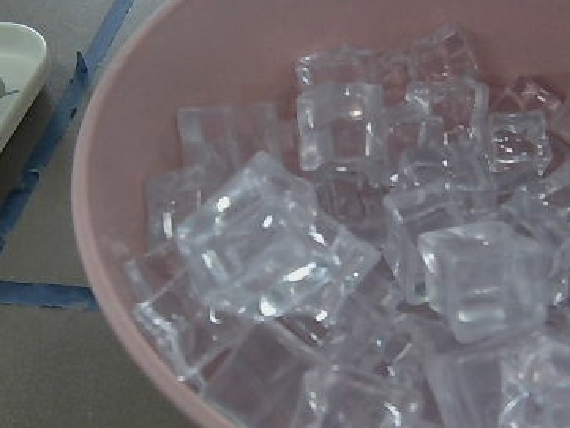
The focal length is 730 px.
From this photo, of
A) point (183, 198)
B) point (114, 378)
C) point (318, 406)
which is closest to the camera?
point (318, 406)

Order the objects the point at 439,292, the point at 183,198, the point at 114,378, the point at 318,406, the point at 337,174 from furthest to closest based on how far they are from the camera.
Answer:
the point at 114,378 → the point at 337,174 → the point at 183,198 → the point at 439,292 → the point at 318,406

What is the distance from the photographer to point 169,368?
13.2cm

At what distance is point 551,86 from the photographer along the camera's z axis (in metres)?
0.252

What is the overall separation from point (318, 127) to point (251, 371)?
0.316 ft

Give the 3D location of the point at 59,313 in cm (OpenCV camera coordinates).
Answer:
(-7.9, 3.5, 26.2)

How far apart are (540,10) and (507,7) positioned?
0.011m

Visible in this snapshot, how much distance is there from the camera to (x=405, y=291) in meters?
0.186

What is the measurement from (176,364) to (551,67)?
17.5cm

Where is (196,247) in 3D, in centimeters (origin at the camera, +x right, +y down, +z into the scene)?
(-2.1, 0.8, 18.0)

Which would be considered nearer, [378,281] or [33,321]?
[378,281]

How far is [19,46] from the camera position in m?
0.363

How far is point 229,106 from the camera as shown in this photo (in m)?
0.233

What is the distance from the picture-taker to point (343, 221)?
0.213 meters

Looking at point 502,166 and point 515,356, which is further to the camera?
point 502,166

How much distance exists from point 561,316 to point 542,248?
0.018 m

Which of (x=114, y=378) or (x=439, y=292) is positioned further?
(x=114, y=378)

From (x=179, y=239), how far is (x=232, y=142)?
47mm

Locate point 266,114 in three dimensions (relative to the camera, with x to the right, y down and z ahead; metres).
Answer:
(-0.006, -0.032, 0.233)

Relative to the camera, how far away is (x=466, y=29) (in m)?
0.253

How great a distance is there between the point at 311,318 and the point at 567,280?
6.9 centimetres

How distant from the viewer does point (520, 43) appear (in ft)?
0.824

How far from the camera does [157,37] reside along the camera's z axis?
8.10 inches
